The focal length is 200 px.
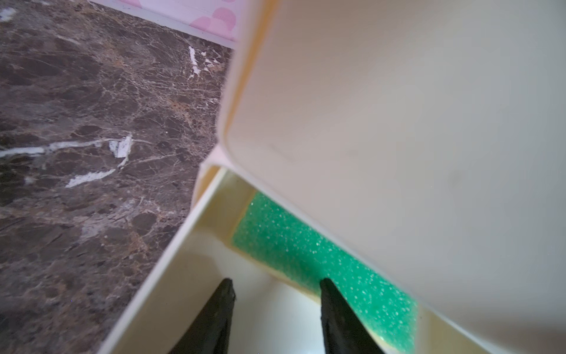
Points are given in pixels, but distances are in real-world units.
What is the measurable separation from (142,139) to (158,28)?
0.140m

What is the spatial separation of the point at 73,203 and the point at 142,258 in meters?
0.063

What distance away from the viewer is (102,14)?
0.681 feet

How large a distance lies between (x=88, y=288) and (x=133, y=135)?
0.380 ft

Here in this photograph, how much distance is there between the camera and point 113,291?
0.140m

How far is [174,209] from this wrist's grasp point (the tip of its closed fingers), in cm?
12.2

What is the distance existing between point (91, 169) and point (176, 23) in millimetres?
202

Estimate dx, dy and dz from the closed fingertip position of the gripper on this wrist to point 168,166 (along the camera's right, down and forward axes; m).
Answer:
(-0.100, -0.059, 0.089)

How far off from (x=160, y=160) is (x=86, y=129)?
0.060 meters

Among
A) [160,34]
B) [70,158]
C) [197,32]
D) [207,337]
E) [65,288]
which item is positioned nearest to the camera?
[207,337]

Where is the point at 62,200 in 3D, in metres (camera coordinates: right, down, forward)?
(-0.156, 0.016, 0.144)

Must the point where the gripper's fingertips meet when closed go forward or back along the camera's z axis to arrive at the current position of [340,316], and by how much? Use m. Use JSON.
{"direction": "back", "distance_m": 0.024}

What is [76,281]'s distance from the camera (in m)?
0.134

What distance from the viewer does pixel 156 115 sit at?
196mm

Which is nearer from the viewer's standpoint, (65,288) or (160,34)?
(65,288)

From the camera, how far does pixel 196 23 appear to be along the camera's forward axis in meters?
0.275

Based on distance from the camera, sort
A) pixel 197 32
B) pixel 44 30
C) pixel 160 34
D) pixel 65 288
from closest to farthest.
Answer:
pixel 65 288 < pixel 44 30 < pixel 160 34 < pixel 197 32

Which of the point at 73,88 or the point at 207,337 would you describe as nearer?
the point at 207,337

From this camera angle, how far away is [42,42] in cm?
17.4

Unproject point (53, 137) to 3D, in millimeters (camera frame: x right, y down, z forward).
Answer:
(-174, -28, 154)

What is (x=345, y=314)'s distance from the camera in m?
0.071

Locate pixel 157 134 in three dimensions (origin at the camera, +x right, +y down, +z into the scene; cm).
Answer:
(-11.3, -3.8, 19.0)

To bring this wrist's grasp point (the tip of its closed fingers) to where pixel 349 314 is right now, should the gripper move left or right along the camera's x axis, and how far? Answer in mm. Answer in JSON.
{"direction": "right", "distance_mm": 26}

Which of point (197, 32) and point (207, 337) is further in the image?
point (197, 32)

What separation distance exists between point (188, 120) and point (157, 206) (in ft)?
0.293

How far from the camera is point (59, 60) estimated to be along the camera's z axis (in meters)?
0.175

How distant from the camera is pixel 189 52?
0.784 feet
